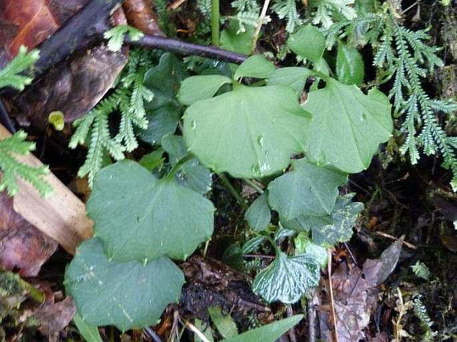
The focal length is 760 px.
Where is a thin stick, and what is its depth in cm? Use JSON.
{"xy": [187, 48], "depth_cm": 31.4}
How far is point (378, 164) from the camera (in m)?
0.394
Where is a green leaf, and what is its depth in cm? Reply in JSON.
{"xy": [246, 130], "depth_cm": 28.2}
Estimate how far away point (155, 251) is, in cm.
29.4
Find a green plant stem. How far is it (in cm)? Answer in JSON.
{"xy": [233, 191], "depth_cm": 35.6}
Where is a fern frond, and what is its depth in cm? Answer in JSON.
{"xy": [127, 121], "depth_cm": 32.2}
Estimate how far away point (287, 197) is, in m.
0.324
